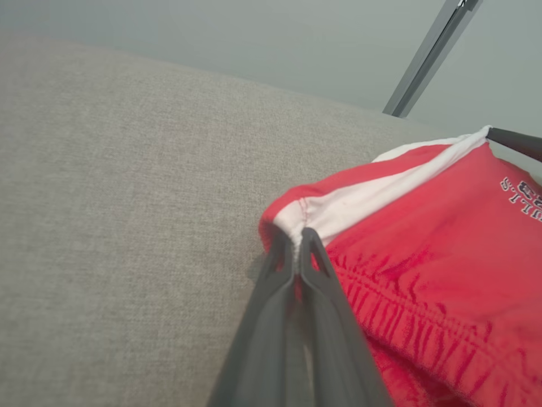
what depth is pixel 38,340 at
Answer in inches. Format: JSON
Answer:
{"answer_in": 3.8}
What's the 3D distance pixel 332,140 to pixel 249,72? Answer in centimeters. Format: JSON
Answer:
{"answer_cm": 38.4}
